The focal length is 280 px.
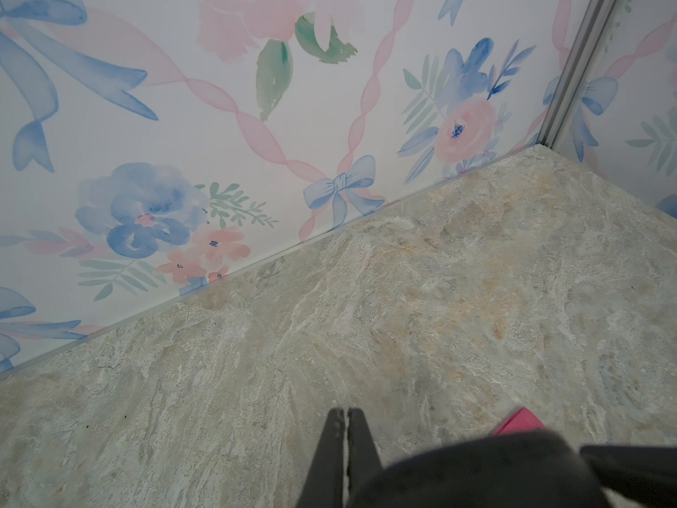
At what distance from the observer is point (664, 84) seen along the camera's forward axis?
0.465m

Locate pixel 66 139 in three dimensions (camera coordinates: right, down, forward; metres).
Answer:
(-0.307, -0.121, 0.331)

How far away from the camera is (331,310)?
0.442m

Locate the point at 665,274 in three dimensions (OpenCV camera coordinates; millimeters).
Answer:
(478, 27, 399)

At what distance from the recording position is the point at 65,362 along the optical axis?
0.455m

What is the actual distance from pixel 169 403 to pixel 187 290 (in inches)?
7.47

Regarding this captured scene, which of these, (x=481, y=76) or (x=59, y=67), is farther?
(x=481, y=76)

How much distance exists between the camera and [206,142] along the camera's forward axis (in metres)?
0.391

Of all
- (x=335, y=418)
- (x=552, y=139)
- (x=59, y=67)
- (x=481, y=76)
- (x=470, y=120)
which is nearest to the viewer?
(x=335, y=418)

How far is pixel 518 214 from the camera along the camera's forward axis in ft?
1.680

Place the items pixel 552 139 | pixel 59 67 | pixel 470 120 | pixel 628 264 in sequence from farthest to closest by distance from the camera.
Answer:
pixel 552 139 > pixel 470 120 > pixel 628 264 > pixel 59 67

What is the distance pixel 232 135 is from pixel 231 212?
116mm

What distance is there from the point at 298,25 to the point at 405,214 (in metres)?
0.330

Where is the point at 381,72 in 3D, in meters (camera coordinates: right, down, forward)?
(0.065, -0.254, 0.426)

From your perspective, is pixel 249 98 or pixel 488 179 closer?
pixel 249 98

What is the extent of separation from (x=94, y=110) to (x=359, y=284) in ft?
1.273

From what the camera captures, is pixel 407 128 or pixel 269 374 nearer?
pixel 269 374

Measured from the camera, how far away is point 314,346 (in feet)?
1.342

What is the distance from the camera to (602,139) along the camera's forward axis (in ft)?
1.878

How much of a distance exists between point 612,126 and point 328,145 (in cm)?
57.2

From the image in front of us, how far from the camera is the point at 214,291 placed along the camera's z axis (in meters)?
0.500

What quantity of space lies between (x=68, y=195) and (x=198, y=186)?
14.6cm

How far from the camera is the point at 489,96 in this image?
0.533 metres
